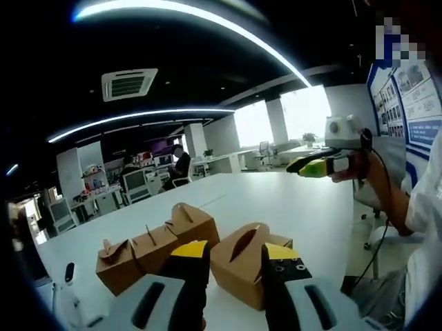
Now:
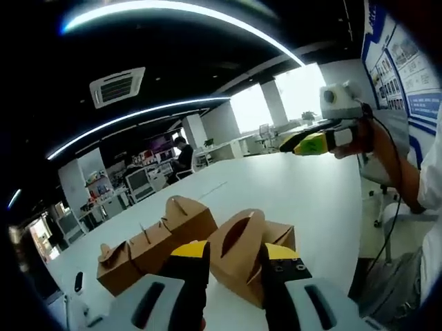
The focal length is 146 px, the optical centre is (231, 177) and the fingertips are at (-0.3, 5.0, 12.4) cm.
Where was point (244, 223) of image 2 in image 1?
[251, 234]
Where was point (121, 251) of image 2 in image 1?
[123, 249]
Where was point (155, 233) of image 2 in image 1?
[160, 236]
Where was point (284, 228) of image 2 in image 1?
[285, 241]
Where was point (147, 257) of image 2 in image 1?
[151, 258]
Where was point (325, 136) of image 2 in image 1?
[326, 163]
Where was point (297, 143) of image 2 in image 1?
[302, 166]
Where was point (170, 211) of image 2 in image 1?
[176, 216]
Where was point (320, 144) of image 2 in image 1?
[320, 168]
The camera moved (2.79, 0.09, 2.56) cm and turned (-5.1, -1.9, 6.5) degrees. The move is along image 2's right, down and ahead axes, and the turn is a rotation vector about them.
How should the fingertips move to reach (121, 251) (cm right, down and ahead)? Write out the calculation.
In image 1: (123, 249)
Lens distortion: too large to triangulate
Estimated depth ~ 19.9 cm
Right of the camera ~ -22.0 cm
Down from the camera ~ 14.7 cm
Offset = (right, down, depth) - fingertips = (-22.0, 14.7, 19.9) - (-0.3, 5.0, 12.4) = (-21.7, 9.7, 7.5) cm
If I closed now, would that point be between the fingertips? no
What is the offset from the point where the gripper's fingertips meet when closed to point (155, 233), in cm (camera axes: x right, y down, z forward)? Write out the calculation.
In image 1: (160, 236)
Lens distortion: too large to triangulate
Estimated depth ~ 24.8 cm
Right of the camera ~ -15.4 cm
Down from the camera ~ 11.2 cm
Offset = (right, down, depth) - fingertips = (-15.4, 11.2, 24.8) - (-0.3, 5.0, 12.4) = (-15.1, 6.2, 12.4) cm
If I closed now, would that point be between the fingertips? no
